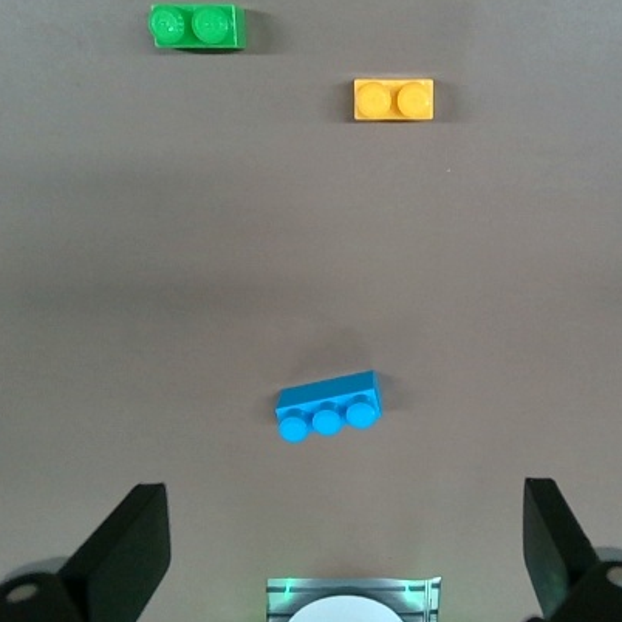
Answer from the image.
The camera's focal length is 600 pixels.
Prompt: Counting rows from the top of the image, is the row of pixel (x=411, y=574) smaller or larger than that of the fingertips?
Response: The row number is larger for pixel (x=411, y=574).

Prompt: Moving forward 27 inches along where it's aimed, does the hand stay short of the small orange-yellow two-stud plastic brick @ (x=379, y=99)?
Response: no

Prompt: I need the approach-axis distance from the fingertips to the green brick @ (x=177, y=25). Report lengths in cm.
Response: The remaining forward travel before the fingers are even with the green brick @ (x=177, y=25) is 29.6 centimeters.

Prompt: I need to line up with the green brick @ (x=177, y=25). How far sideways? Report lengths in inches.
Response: I need to move sideways to line up with the green brick @ (x=177, y=25), and the move is 5.7 inches left.

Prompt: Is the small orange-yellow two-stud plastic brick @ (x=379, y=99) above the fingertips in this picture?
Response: Yes.

